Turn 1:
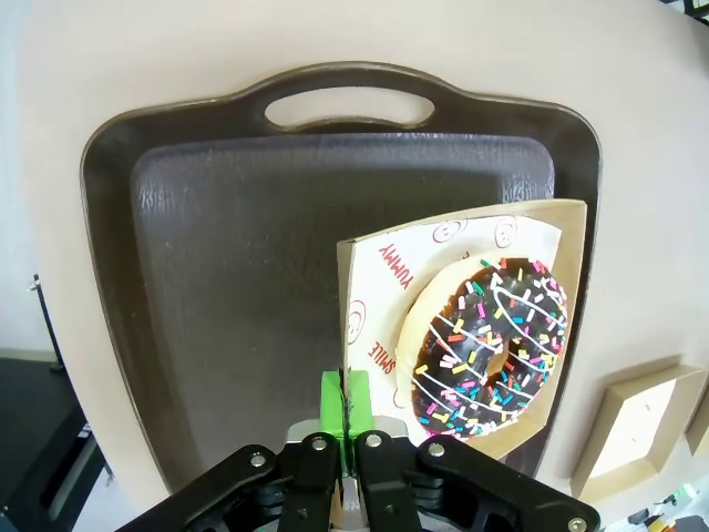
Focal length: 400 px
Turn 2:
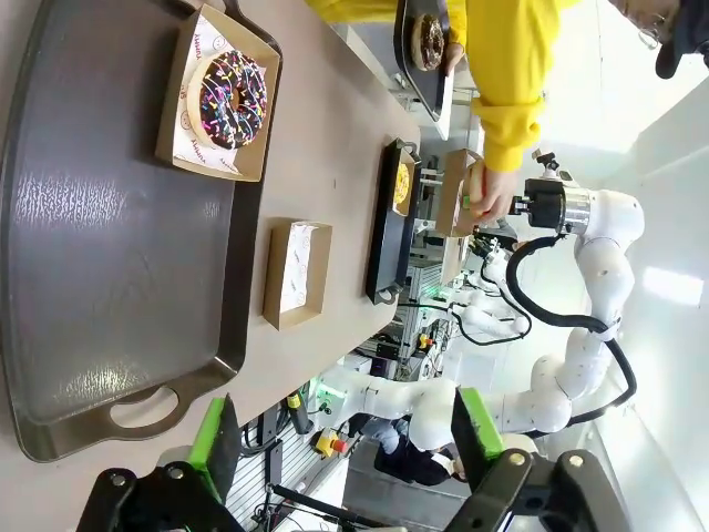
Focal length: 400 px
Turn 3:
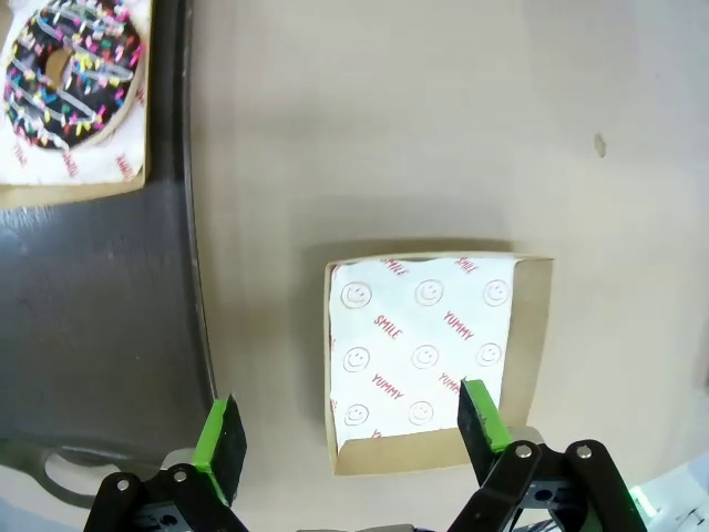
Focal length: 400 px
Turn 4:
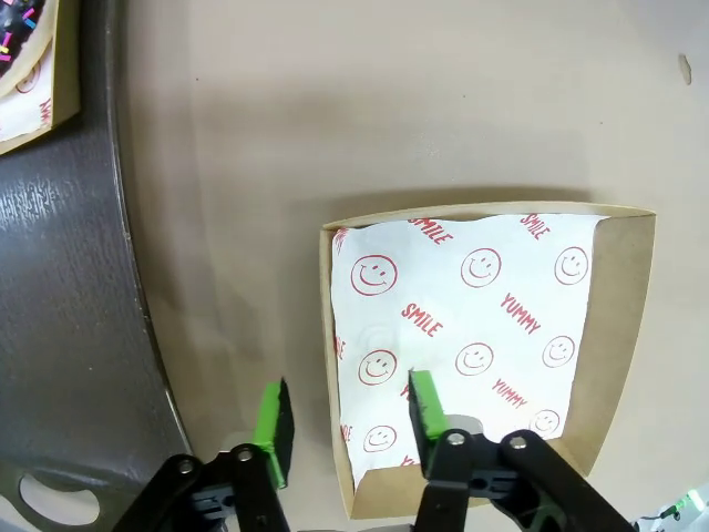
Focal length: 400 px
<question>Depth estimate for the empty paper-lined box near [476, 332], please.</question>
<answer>17.1 centimetres</answer>
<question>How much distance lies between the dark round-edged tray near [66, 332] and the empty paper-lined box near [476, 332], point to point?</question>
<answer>19.6 centimetres</answer>
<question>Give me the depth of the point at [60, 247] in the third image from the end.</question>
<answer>23.7 centimetres</answer>
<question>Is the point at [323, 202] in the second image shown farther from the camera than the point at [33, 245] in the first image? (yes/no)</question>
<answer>Yes</answer>
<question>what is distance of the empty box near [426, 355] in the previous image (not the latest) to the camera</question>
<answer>25.2 centimetres</answer>
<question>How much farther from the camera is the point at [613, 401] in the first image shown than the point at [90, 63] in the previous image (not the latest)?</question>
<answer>13.1 centimetres</answer>
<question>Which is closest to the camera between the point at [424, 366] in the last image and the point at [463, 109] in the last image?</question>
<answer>The point at [463, 109] in the last image</answer>
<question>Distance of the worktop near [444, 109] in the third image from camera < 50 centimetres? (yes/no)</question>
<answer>Yes</answer>
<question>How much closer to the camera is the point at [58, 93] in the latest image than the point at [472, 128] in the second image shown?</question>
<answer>378.8 centimetres</answer>
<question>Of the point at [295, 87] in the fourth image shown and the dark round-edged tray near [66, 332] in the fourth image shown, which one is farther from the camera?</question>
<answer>The dark round-edged tray near [66, 332] in the fourth image shown</answer>
